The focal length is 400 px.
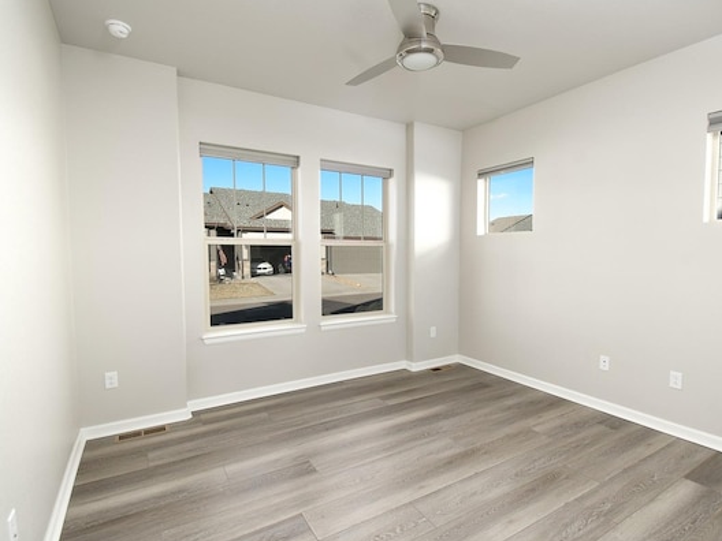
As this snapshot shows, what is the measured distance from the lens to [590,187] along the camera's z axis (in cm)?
333

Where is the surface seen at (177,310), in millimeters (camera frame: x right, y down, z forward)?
(-1423, 317, 3205)

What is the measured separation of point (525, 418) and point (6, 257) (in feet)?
10.8

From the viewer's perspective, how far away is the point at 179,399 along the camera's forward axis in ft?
10.7

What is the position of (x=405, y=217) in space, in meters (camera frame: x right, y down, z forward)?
(0.51, -0.59, 4.48)

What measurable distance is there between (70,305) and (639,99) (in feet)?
14.3

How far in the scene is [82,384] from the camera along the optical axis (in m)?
2.94

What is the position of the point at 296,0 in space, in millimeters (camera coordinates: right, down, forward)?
(-363, -1535, 2340)

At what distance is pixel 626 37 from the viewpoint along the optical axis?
8.50 ft

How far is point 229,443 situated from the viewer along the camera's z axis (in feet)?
9.31

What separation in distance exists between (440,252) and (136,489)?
11.4ft

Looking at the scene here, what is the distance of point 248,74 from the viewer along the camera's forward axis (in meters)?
3.29

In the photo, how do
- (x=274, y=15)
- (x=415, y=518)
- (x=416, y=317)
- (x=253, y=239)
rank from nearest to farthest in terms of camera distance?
(x=415, y=518) → (x=274, y=15) → (x=253, y=239) → (x=416, y=317)

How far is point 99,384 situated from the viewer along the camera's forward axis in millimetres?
2983

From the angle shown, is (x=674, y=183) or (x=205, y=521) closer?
(x=205, y=521)

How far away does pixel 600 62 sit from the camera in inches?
116

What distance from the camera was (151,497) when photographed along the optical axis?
7.34ft

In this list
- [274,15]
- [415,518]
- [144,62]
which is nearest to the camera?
[415,518]

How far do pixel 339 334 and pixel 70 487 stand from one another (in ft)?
7.78

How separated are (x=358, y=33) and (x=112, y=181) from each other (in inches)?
78.8

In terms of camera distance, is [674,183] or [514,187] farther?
[514,187]

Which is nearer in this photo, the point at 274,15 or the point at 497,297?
the point at 274,15

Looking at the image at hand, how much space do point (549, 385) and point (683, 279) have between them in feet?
4.92
